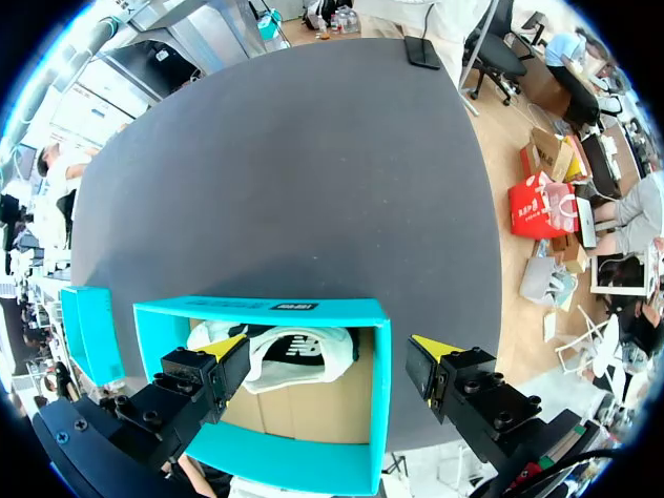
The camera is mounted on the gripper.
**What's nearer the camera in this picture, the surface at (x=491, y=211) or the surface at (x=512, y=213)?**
the surface at (x=491, y=211)

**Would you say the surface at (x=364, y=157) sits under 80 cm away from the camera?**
yes

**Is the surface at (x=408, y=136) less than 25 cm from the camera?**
no

